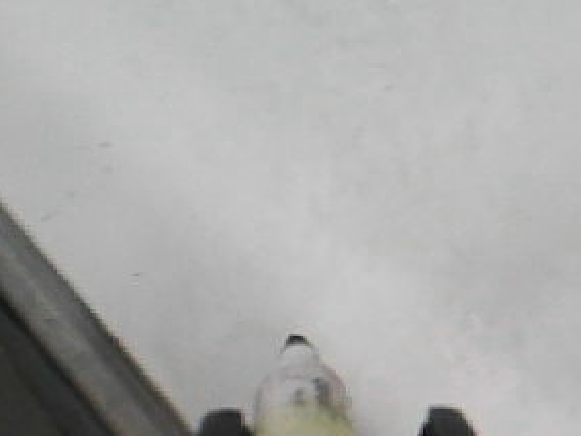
Am I right that pixel <256, 361> is closer to the camera than pixel <559, 289>, or not?
A. No
B. Yes
A
In terms of distance from the camera, does pixel <256, 117> exceed pixel <33, 351>?
A. No
B. Yes
A
depth from camera for pixel <170, 258>
A. 0.15 m
B. 0.30 m
B
Are the camera and pixel <189, 301> separated by more than 0.67 m?
A. No
B. Yes
A
